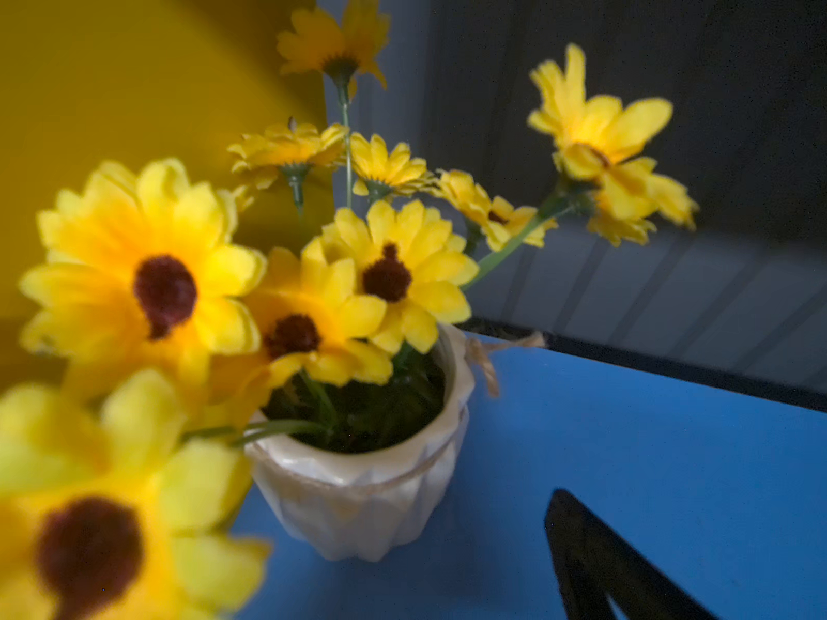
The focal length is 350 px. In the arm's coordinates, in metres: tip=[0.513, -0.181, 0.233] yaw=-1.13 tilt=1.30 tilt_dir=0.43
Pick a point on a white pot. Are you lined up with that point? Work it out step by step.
White pot: at (355, 505)
Where the gripper would land if lowered vertically: (371, 535)
Offset right in the picture ≈ -0.006 m
Offset up in the picture ≈ 0.004 m
Picture right, in the arm's axes = (cos(yaw), sin(yaw)) = (cos(-1.13), sin(-1.13)) = (0.427, -0.904)
Picture up, in the arm's axes = (-sin(yaw), cos(yaw)) = (0.904, 0.427)
Move = offset right · picture right + offset up · picture up = -0.006 · (0.427, -0.904) + 0.004 · (0.904, 0.427) = (0.001, 0.007) m
New position = tip + move = (0.513, -0.181) + (0.001, 0.007) = (0.514, -0.174) m
Distance to move = √(0.001² + 0.007²) = 0.007 m
Lined up (within 0.02 m)? 0.007 < 0.02, so yes
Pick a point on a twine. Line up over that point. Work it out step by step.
Twine: at (479, 350)
Where the gripper would land if lowered vertically: (371, 535)
Offset right in the picture ≈ 0.035 m
Offset up in the picture ≈ 0.044 m
Picture right, in the arm's axes = (cos(yaw), sin(yaw)) = (cos(-1.13), sin(-1.13)) = (0.427, -0.904)
Picture up, in the arm's axes = (-sin(yaw), cos(yaw)) = (0.904, 0.427)
Move = offset right · picture right + offset up · picture up = 0.035 · (0.427, -0.904) + 0.044 · (0.904, 0.427) = (0.055, -0.013) m
New position = tip + move = (0.513, -0.181) + (0.055, -0.013) = (0.568, -0.194) m
Distance to move = √(0.055² + (-0.013)²) = 0.057 m
Lined up before the move (within 0.02 m)? 0.057 ≥ 0.02, so no
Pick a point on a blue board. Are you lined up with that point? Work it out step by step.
Blue board: at (727, 481)
Where the gripper would land if lowered vertically: (371, 535)
Offset right in the picture ≈ 0.178 m
Offset up in the picture ≈ 0.038 m
Picture right, in the arm's axes = (cos(yaw), sin(yaw)) = (cos(-1.13), sin(-1.13)) = (0.427, -0.904)
Picture up, in the arm's axes = (-sin(yaw), cos(yaw)) = (0.904, 0.427)
Move = offset right · picture right + offset up · picture up = 0.178 · (0.427, -0.904) + 0.038 · (0.904, 0.427) = (0.110, -0.145) m
New position = tip + move = (0.513, -0.181) + (0.110, -0.145) = (0.623, -0.326) m
Distance to move = √(0.110² + (-0.145)²) = 0.182 m
Lined up (within 0.02 m)? 0.182 ≥ 0.02, so no
